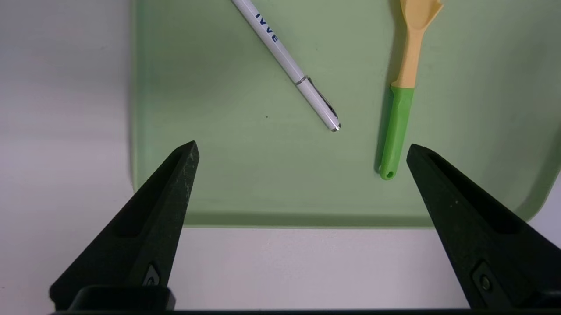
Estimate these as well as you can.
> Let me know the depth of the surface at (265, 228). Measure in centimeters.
About 23.5 centimeters from the camera.
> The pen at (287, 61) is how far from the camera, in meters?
It's roughly 0.192 meters from the lens.
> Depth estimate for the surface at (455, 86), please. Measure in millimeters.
Approximately 236 millimeters.
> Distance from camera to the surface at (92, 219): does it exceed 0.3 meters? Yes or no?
no
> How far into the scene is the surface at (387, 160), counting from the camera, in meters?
Depth: 0.231 meters.
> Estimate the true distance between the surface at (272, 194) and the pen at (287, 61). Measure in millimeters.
The distance is about 103 millimeters.
